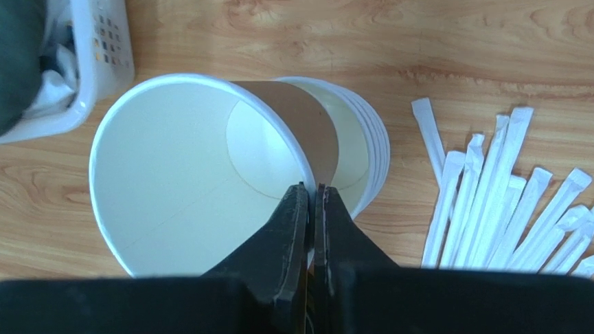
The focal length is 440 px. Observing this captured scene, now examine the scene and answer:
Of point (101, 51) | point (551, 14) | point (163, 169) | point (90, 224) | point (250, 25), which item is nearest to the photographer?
point (163, 169)

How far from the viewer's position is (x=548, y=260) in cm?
33.2

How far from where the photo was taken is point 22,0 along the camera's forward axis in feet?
1.06

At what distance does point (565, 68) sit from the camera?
1.036 ft

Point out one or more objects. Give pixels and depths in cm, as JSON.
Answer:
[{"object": "tan paper cup", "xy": [176, 175], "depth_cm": 18.8}]

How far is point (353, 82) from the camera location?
1.188 feet

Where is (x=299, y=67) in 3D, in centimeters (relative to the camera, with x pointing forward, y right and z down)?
(37.4, 0.2, -8.5)

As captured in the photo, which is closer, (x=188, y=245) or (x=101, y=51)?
(x=188, y=245)

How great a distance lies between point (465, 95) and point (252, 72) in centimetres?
17.9

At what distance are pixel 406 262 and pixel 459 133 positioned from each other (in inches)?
4.52

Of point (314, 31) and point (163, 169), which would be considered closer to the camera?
point (163, 169)

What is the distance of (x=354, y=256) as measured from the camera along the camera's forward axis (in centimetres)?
8.6

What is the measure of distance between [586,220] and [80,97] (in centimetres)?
37.7

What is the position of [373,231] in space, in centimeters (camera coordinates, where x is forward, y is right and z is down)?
(37.6, 6.5, 5.4)

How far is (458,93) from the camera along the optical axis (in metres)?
0.34

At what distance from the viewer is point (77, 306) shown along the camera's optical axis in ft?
0.11

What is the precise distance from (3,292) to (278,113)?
10.8cm

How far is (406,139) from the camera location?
0.36m
